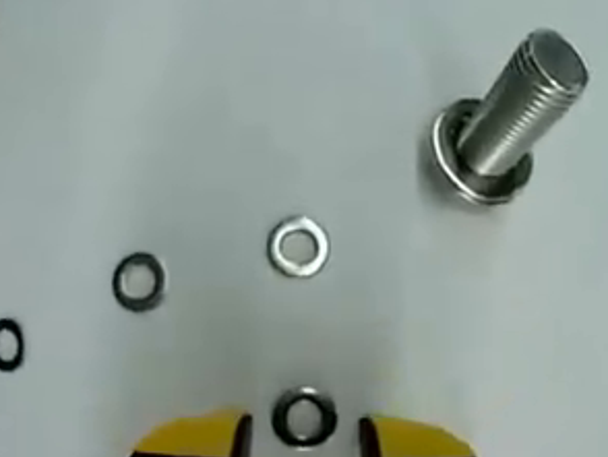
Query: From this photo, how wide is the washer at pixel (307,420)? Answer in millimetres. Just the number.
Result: 20
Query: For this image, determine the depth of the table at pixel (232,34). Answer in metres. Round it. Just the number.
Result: 0.16
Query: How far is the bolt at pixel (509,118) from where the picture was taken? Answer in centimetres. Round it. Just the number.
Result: 10
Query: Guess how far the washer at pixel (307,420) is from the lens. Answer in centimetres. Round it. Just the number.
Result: 12
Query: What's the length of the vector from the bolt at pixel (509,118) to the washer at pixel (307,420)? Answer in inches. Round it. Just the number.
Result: 4
